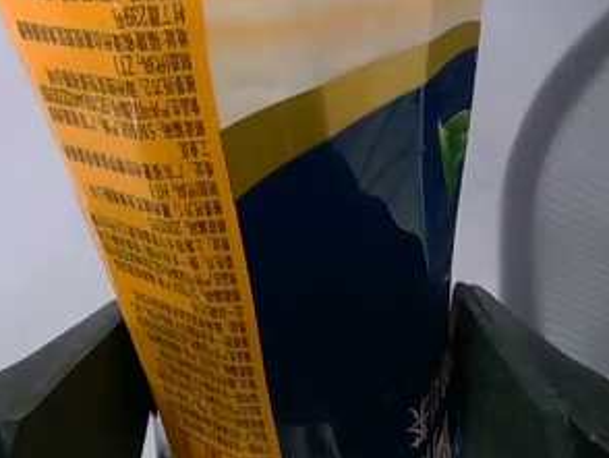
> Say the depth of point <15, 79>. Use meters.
0.478
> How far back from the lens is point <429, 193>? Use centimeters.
10.6
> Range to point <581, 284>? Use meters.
0.382
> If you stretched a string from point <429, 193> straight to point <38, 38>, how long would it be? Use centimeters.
5.1
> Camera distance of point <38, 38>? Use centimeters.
8.8
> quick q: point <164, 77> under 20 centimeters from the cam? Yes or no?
yes
